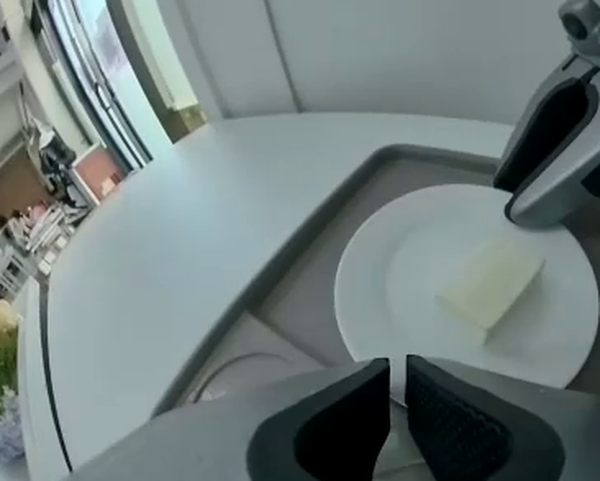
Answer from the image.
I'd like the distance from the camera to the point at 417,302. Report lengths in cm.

12.8 cm

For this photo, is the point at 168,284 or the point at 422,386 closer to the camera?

the point at 422,386

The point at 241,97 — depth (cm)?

68.3 cm

